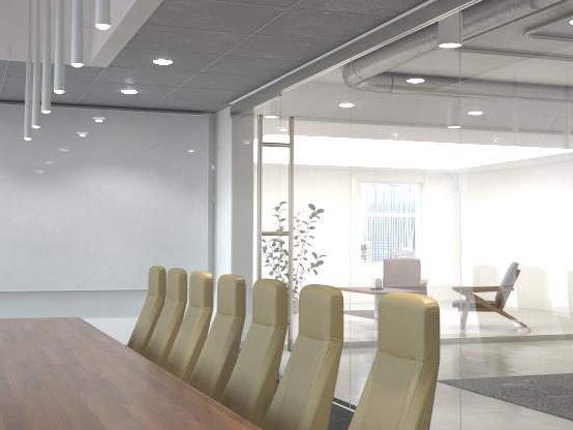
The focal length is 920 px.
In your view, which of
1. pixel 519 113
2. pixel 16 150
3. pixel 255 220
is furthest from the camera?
pixel 16 150

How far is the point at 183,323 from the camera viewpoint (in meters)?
6.95

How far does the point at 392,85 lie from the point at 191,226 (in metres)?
5.80

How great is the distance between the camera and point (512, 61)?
6.06 metres

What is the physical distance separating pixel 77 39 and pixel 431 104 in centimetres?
297

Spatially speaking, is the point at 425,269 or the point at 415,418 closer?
the point at 415,418

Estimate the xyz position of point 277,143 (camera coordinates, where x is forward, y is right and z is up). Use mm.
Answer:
(10553, -100, 828)

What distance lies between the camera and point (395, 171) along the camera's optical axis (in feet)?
25.2

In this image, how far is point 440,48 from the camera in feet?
22.9

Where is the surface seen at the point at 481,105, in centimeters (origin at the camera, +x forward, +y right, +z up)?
(641, 137, 77)

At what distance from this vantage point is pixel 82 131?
41.0 ft

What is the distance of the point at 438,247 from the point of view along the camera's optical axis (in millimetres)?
6971

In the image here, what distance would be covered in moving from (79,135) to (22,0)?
3296 millimetres

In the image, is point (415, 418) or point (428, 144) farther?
point (428, 144)

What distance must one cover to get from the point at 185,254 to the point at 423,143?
6.32m

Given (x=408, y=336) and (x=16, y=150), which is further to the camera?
(x=16, y=150)

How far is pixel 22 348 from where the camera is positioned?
6.20 metres

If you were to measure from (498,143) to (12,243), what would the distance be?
7827 millimetres

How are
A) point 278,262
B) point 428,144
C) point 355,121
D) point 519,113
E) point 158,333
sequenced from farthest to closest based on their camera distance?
point 278,262
point 355,121
point 158,333
point 428,144
point 519,113

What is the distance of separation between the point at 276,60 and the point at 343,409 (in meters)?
3.58

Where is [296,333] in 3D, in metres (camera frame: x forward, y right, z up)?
(9.87, 0.11, -1.27)

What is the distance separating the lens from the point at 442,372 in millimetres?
6884

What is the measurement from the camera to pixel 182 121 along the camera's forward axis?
13.0 metres
